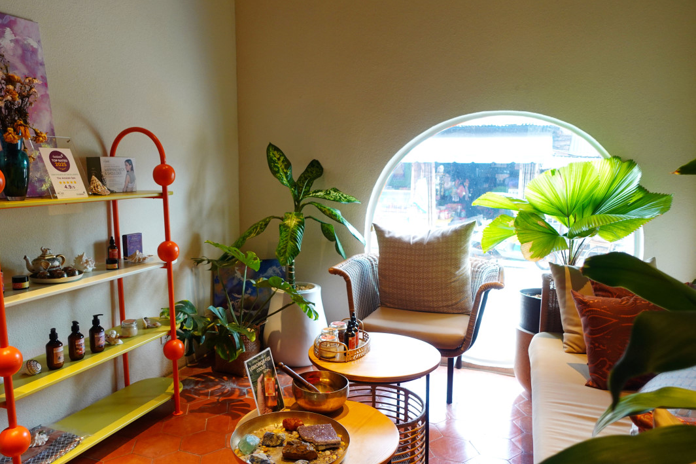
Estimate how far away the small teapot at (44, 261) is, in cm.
220.0
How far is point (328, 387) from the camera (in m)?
1.62
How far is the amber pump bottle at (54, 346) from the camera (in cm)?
203.2
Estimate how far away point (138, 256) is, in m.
2.50
